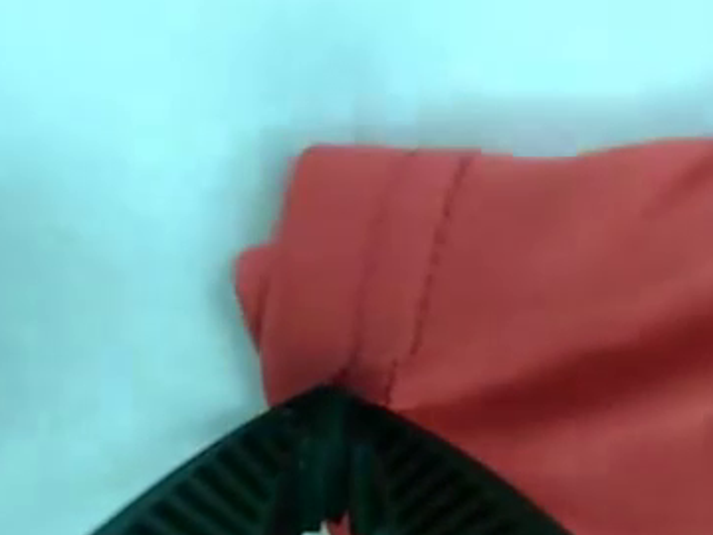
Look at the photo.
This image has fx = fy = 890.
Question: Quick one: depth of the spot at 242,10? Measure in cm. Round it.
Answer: 10 centimetres.

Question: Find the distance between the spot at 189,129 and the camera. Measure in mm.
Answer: 102 millimetres.

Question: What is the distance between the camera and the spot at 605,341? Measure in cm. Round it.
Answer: 13 centimetres.

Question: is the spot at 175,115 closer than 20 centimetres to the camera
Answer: Yep.

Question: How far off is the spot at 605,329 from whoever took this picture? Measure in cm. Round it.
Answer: 13 centimetres.

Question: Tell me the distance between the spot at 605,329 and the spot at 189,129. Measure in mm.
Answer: 66 millimetres.

